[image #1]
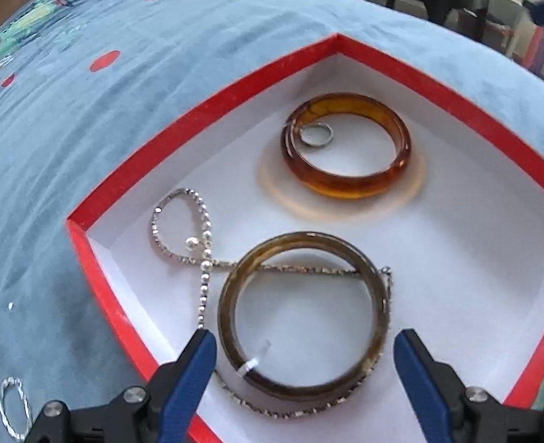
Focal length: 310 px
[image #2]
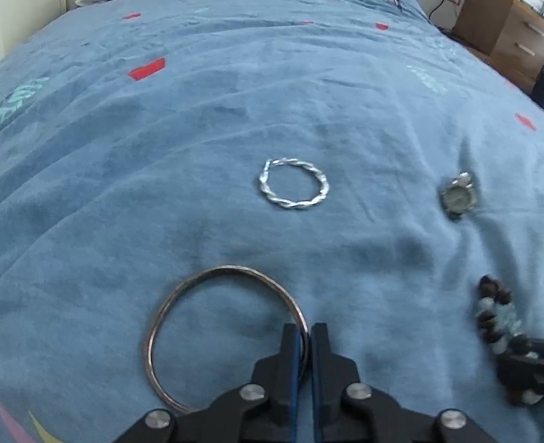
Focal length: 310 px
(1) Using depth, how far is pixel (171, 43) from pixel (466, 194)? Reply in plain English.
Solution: My estimate is 35.7cm.
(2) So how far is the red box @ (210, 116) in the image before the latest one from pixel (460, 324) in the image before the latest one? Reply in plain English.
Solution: My estimate is 17.0cm.
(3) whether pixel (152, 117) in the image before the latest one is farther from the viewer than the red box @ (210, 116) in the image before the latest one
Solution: Yes.
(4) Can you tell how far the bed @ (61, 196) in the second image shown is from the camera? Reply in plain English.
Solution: Roughly 15.3cm from the viewpoint.
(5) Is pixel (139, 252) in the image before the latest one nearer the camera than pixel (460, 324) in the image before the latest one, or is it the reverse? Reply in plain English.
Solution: Going with pixel (460, 324) in the image before the latest one.
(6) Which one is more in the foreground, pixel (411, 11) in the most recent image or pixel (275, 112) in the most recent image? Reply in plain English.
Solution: Closer: pixel (275, 112) in the most recent image
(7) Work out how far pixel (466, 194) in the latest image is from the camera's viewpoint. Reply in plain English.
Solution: About 18.3cm from the camera.
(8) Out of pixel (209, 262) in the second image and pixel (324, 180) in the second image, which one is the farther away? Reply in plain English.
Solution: Farther: pixel (324, 180) in the second image
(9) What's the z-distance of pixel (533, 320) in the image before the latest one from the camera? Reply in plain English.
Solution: The depth is 10.8cm.
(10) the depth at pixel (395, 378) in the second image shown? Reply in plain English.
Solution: About 11.1cm from the camera.
